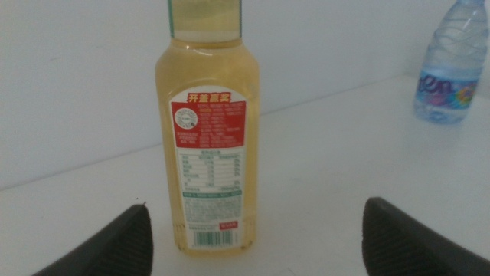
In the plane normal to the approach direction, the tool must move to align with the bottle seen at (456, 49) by 23 centimeters to the right and 3 centimeters up.
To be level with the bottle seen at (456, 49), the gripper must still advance 30 centimeters.
